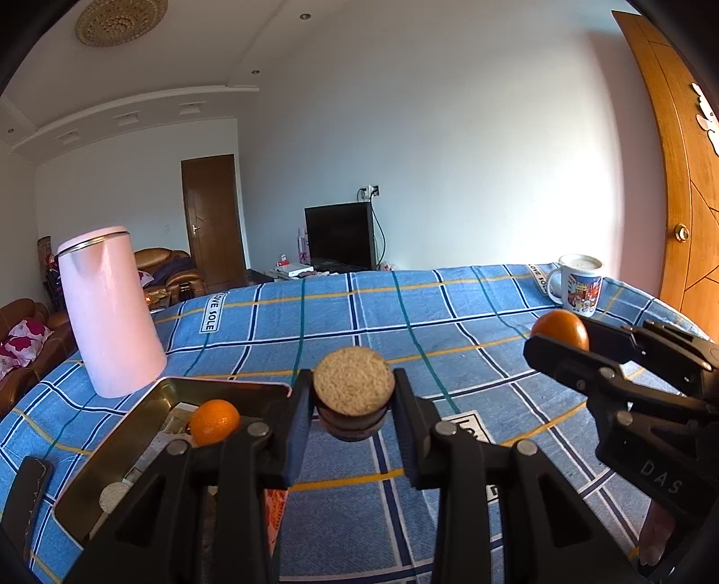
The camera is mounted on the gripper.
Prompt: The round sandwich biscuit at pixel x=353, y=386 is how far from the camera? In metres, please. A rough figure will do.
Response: Approximately 0.10 m.

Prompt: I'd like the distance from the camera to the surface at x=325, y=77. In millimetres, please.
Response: I'd say 1685 mm.

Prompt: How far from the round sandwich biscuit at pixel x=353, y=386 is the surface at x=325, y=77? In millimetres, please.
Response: approx 2515 mm

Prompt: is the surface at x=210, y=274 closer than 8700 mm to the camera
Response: yes

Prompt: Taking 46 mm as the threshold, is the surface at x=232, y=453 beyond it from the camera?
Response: yes

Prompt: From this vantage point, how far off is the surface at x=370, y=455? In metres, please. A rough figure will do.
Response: Roughly 0.19 m from the viewpoint.

